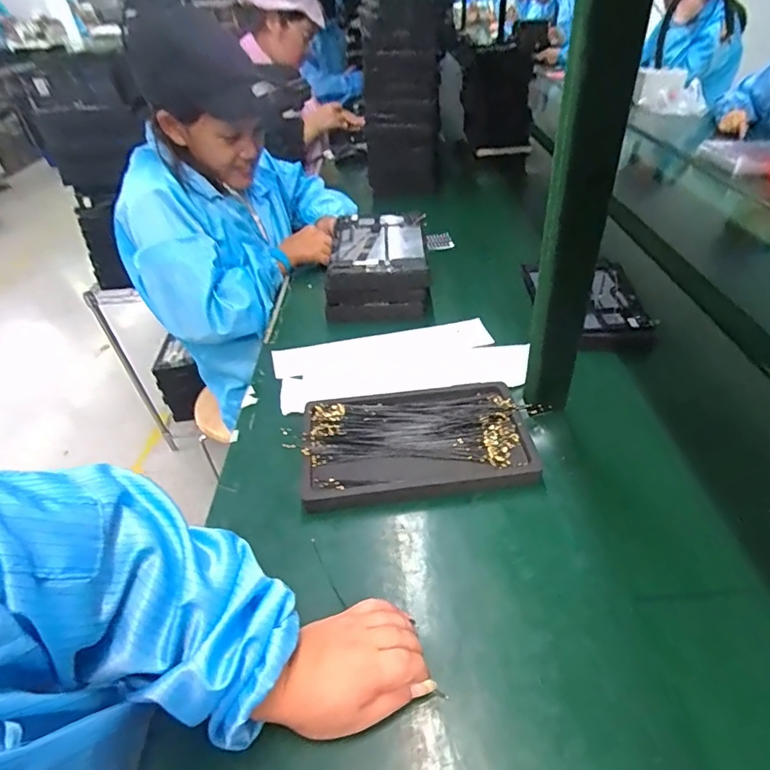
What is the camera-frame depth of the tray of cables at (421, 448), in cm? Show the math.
Edge pixels: (303, 460), (530, 435)
Physical size across the line of sight: about 25.8 cm
Apparent size = sqrt((530 - 303)^2 + (460 - 435)^2) = 228 px
Focal length: about 480 px
Depth = focal length * physical size / apparent size = 480 * 25.8 / 228 = 54.3 cm
